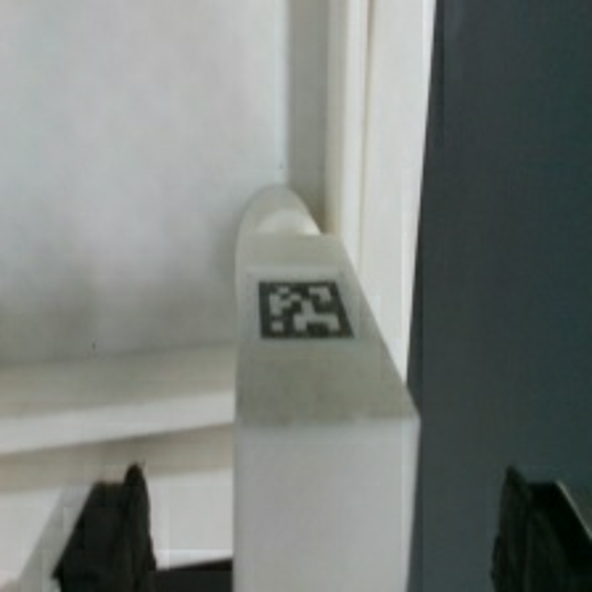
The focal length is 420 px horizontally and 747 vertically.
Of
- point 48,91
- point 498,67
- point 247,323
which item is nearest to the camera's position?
point 247,323

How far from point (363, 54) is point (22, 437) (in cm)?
13.3

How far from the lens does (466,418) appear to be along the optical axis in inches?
8.05

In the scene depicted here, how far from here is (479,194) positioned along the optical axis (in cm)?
18.6

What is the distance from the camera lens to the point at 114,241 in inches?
6.17

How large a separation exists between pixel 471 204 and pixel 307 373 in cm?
12.9

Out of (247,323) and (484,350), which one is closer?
(247,323)

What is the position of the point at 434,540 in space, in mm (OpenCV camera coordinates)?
(68, 71, 213)

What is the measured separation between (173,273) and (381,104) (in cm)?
8.6

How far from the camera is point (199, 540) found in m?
0.15

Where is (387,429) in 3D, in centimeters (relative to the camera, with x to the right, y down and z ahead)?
(1.6, 1.5, 7.8)

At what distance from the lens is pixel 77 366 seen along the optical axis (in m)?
0.16

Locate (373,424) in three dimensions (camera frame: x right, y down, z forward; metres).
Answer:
(0.014, 0.014, 0.078)

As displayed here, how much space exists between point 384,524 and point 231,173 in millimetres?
104

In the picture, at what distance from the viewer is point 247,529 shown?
76 mm

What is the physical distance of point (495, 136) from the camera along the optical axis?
0.599 ft

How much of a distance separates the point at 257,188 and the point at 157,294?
4.5cm

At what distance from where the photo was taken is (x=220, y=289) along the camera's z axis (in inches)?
6.60

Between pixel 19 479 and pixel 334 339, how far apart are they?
4.54 inches

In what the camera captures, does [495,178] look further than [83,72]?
Yes

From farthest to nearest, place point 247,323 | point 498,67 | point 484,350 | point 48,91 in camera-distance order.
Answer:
point 484,350 → point 498,67 → point 48,91 → point 247,323

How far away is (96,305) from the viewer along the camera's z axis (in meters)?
0.16

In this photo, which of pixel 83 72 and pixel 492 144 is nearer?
pixel 83 72
